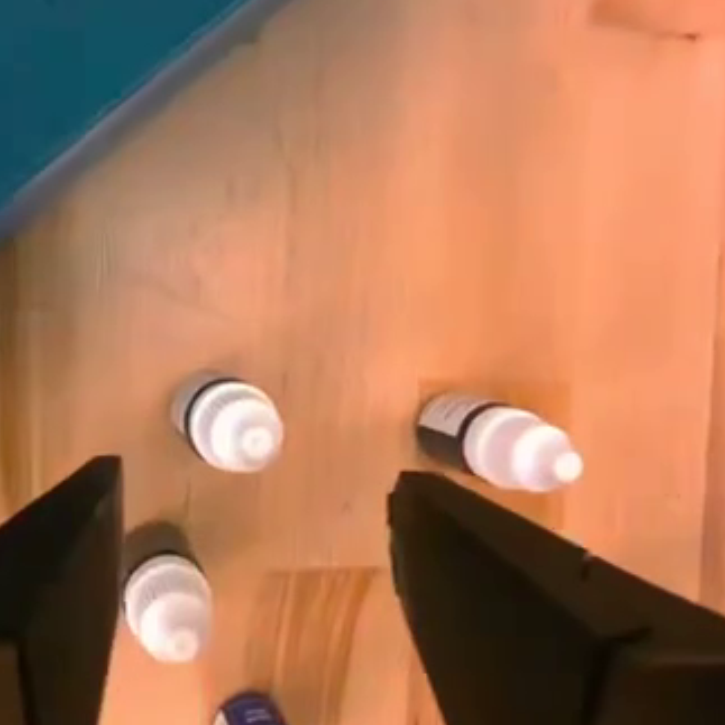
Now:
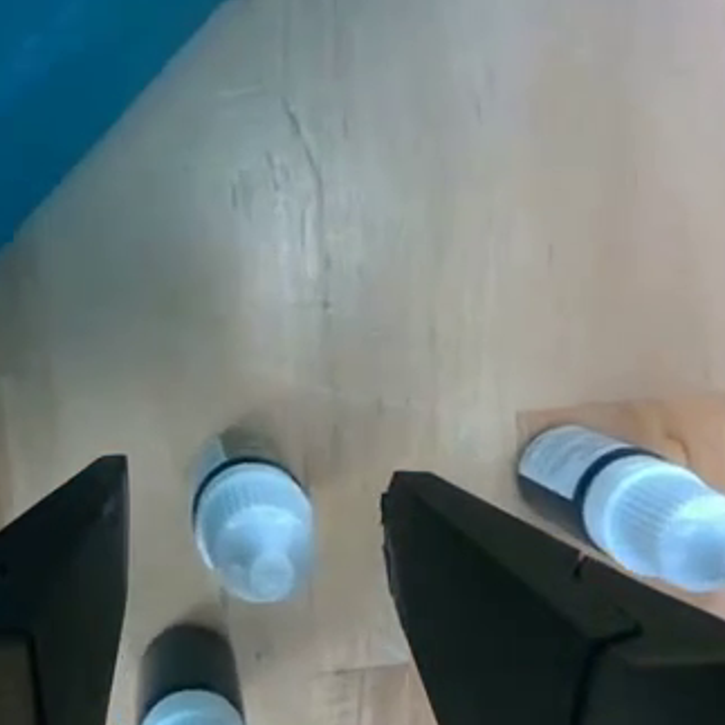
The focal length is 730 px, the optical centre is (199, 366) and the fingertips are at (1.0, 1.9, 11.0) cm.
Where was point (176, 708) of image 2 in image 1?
[152, 567]
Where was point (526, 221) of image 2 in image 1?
[439, 235]
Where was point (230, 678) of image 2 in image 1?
[194, 558]
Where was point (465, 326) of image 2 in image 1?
[389, 309]
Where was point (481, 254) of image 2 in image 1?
[405, 257]
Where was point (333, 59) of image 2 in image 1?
[314, 94]
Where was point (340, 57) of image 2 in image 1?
[319, 93]
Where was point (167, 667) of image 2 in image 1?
[146, 544]
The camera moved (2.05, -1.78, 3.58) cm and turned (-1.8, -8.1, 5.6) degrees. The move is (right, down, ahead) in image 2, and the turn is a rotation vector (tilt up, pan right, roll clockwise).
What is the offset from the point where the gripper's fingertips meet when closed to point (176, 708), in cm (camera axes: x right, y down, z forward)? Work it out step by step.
Match in image 1: (152, 567)
Lens distortion: small
Corrected for the turn = (152, 567) rotated by (1.8, 8.1, -5.6) degrees = (274, 542)
Disparity in y = 542 - 708 = -166 px
Pixels from centre = 542 - 366 = 176 px
Depth = (focal length * move down - pixels from centre * move ahead) / disparity = (730 * (-1.78) - 176 * 3.58) / (-166) = (-1299.4 - 630.08) / (-166) = -1929.48 / (-166) = 11.6 cm
Right of the camera = (x - centre x) * depth / focal length = (176 - 199) * 11.6 / 730 = -0.4 cm
Down from the camera = (y - centre y) * depth / focal length = (708 - 366) * 11.6 / 730 = 5.4 cm
Offset = (right, down, depth) - fingertips = (-0.4, 5.4, 11.6) - (1.0, 1.9, 11.0) = (-1.4, 3.5, 0.6) cm
If I closed now, would that point be between the fingertips? no
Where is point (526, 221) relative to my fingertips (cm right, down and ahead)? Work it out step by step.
Match in image 1: (439, 235)
Lens distortion: small
Corrected for the turn = (439, 235) rotated by (1.8, 8.1, -5.6) degrees = (545, 173)
Disparity in y = 173 - 221 = -48 px
Pixels from centre = 173 - 366 = -193 px
Depth = (focal length * move down - pixels from centre * move ahead) / disparity = (730 * (-1.78) - (-193) * 3.58) / (-48) = (-1299.4 - (-690.94)) / (-48) = -608.46 / (-48) = 12.7 cm
Right of the camera = (x - centre x) * depth / focal length = (526 - 199) * 12.7 / 730 = 5.7 cm
Down from the camera = (y - centre y) * depth / focal length = (221 - 366) * 12.7 / 730 = -2.5 cm
Offset = (right, down, depth) - fingertips = (5.7, -2.5, 12.7) - (1.0, 1.9, 11.0) = (4.7, -4.4, 1.7) cm
If I closed now, would that point be between the fingertips? no
